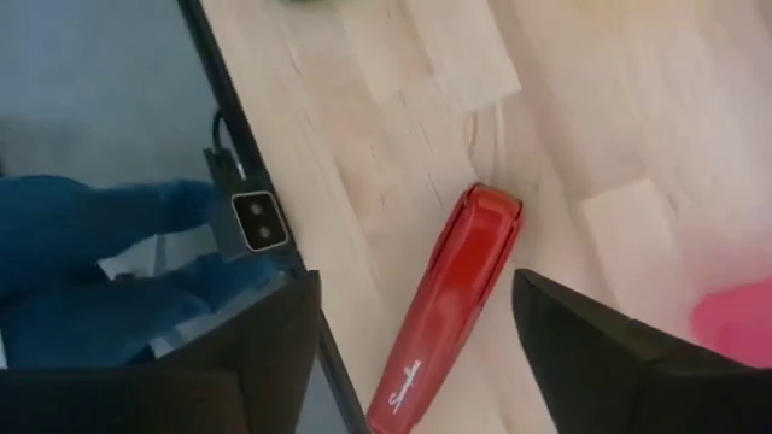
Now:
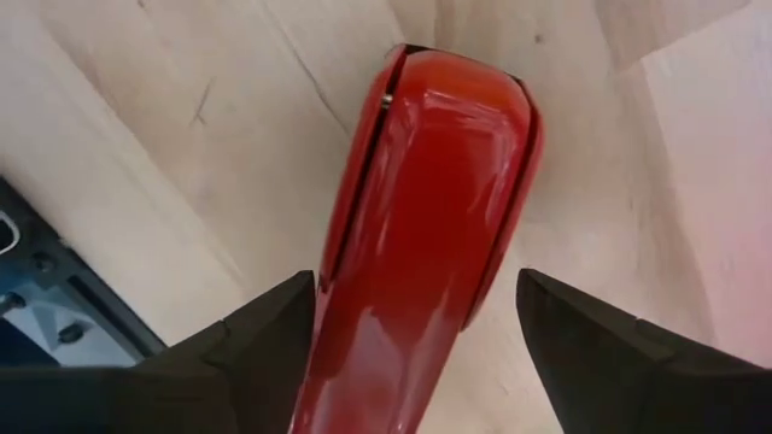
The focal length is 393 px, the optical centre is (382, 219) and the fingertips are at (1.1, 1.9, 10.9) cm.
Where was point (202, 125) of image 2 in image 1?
[382, 204]
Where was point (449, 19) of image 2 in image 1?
[497, 173]
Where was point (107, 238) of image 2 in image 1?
[318, 249]
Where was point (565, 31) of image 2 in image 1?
[547, 186]
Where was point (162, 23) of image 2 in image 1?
[378, 159]
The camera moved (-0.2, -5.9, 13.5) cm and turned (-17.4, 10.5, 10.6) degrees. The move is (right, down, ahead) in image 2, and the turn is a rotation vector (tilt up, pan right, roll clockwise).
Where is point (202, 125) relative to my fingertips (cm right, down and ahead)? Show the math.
Match in image 1: (382, 204)
Lens distortion: small
Corrected for the turn = (382, 204) rotated by (17.4, -10.5, -10.6) degrees = (292, 85)
Parallax in x = 292 - 202 = 90 px
Pixels from centre = 292 - 382 = -90 px
Depth = (focal length × move right - pixels from centre × move ahead) / parallax = (393 × (-0.2) - (-90) × 13.5) / 90 = (-78.6 - (-1215)) / 90 = 1136.4 / 90 = 12.6 cm
Right of the camera = (x - centre x) × depth / focal length = (202 - 382) × 12.6 / 393 = -5.8 cm
Down from the camera = (y - centre y) × depth / focal length = (125 - 219) × 12.6 / 393 = -3.0 cm
From the fingertips = (right, down, depth) - fingertips = (-5.8, -3.0, 12.6) - (1.1, 1.9, 10.9) = (-6.9, -4.9, 1.7) cm
Between the fingers? no
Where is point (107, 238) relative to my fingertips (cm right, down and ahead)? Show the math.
Match in image 1: (318, 249)
Lens distortion: small
Corrected for the turn = (318, 249) rotated by (17.4, -10.5, -10.6) degrees = (234, 146)
Parallax in x = 234 - 107 = 127 px
Pixels from centre = 234 - 382 = -148 px
Depth = (focal length × move right - pixels from centre × move ahead) / parallax = (393 × (-0.2) - (-148) × 13.5) / 127 = (-78.6 - (-1998)) / 127 = 1919.4 / 127 = 15.1 cm
Right of the camera = (x - centre x) × depth / focal length = (107 - 382) × 15.1 / 393 = -10.6 cm
Down from the camera = (y - centre y) × depth / focal length = (238 - 219) × 15.1 / 393 = 0.7 cm
From the fingertips = (right, down, depth) - fingertips = (-10.6, 0.7, 15.1) - (1.1, 1.9, 10.9) = (-11.7, -1.2, 4.2) cm
Between the fingers? no
